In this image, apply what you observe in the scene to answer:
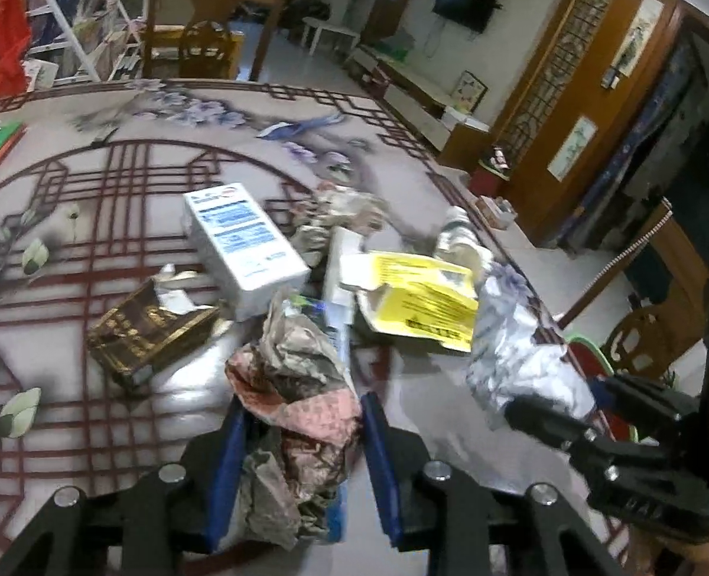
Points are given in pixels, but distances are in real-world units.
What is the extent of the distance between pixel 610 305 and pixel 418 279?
2876mm

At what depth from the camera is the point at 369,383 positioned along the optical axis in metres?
0.255

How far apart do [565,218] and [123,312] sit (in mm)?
2683

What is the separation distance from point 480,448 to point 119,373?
25.8cm

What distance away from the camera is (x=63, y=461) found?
0.455 ft

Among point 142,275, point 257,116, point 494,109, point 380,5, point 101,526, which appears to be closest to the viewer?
point 101,526

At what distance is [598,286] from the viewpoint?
698mm

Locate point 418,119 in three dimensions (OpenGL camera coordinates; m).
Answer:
(0.549, 1.363, -2.697)

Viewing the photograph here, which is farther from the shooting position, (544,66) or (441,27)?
(441,27)

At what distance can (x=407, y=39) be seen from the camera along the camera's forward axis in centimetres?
314.1

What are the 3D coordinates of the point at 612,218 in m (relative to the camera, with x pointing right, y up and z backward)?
(2.168, 0.599, -2.426)

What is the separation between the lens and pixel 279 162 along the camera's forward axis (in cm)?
40.3

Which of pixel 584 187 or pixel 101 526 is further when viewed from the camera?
pixel 584 187

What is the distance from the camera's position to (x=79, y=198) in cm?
26.3

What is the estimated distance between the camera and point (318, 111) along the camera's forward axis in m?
0.553

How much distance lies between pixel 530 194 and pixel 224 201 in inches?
98.66

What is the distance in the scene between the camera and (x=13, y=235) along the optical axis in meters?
0.209

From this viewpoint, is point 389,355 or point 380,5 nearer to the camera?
point 389,355

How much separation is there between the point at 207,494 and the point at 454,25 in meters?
3.640

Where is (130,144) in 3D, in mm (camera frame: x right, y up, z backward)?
(-252, 173, -340)

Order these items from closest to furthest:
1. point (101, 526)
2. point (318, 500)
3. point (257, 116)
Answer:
point (101, 526)
point (318, 500)
point (257, 116)

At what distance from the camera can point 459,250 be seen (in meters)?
0.332

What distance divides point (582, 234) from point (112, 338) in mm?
2979
